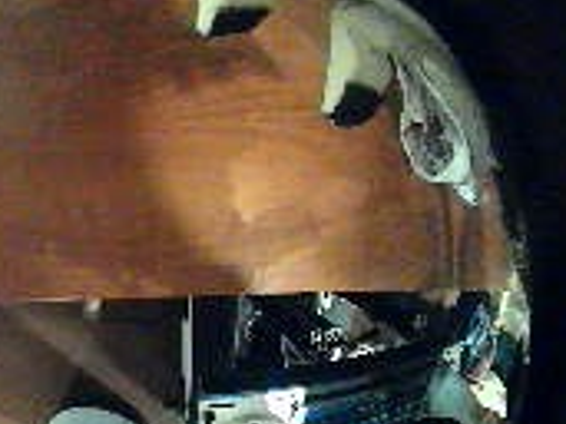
Could you estimate how far the surface at (11, 316) is from the camera? Answer in a sentence.

That's 19.5 inches.

Estimate the distance from the camera to the surface at (127, 197). Tell me briefly.

Roughly 5.7 inches.

Quick sanity check: the surface at (246, 260) more than 10 inches out from the camera?

No

Along the viewing direction, how far away is the surface at (296, 207)? Tell me briefly.

About 7.9 inches from the camera.

Quick one: depth of the surface at (31, 226)? Tell me briefly.

Maybe 4.4 inches.

what is distance of the surface at (147, 167) to the camera
Answer in a sentence.

Its depth is about 6.0 inches.

Give me the range from the camera to the surface at (160, 104). Answer in a sentence.

It's about 6.3 inches away.

